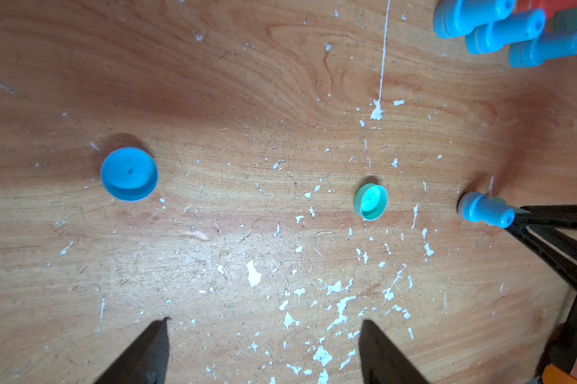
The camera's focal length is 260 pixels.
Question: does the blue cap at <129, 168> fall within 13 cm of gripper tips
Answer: Yep

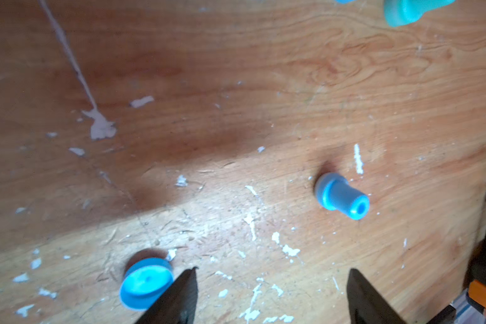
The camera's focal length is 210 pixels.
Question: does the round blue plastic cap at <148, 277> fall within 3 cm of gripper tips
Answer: Nope

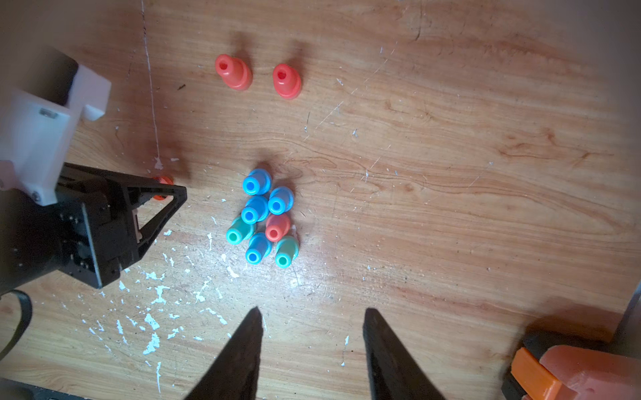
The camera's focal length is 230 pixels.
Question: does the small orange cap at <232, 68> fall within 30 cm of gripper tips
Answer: Yep

